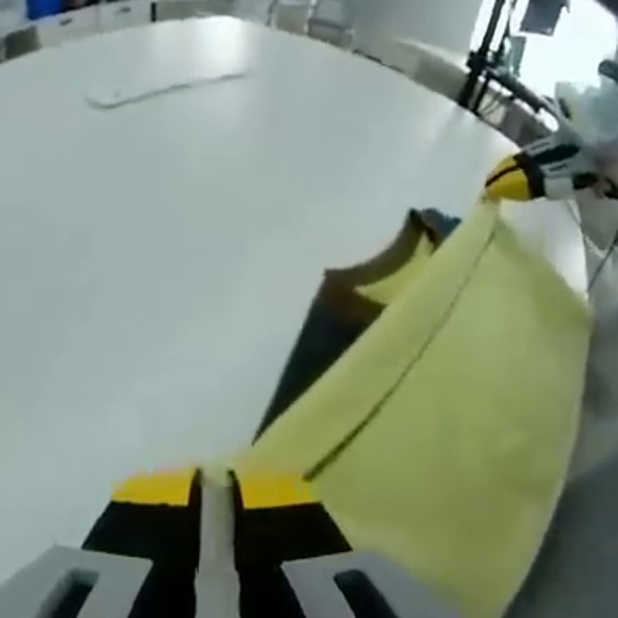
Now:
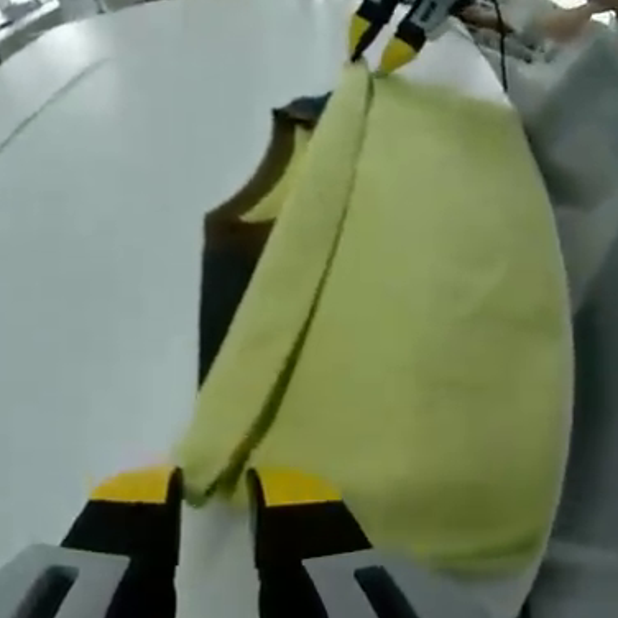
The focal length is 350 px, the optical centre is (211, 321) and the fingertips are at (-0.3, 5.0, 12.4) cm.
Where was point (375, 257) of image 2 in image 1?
[445, 380]
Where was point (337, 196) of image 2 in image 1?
[437, 313]
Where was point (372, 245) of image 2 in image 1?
[446, 370]
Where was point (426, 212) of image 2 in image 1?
[494, 363]
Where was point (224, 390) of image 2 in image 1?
[289, 435]
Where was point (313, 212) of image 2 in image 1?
[414, 318]
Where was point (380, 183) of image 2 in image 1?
[471, 320]
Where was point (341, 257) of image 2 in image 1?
[420, 366]
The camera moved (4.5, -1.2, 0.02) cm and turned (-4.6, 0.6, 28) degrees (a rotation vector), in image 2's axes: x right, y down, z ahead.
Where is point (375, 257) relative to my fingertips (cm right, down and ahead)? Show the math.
Match in image 1: (445, 380)
Lens distortion: too large to triangulate
Depth by eye ≈ 17.0 cm
Right of the camera ≈ 8.8 cm
Down from the camera ≈ -3.4 cm
From the fingertips = (right, down, depth) - fingertips = (8.8, -3.4, 17.0) - (-0.3, 5.0, 12.4) = (9.1, -8.4, 4.6) cm
Between the fingers? no
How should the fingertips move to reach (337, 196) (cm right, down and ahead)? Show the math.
Match in image 1: (437, 313)
Lens distortion: too large to triangulate
Depth by eye ≈ 19.3 cm
Right of the camera ≈ 7.7 cm
Down from the camera ≈ -7.6 cm
From the fingertips = (right, down, depth) - fingertips = (7.7, -7.6, 19.3) - (-0.3, 5.0, 12.4) = (8.0, -12.6, 6.9) cm
Between the fingers? no
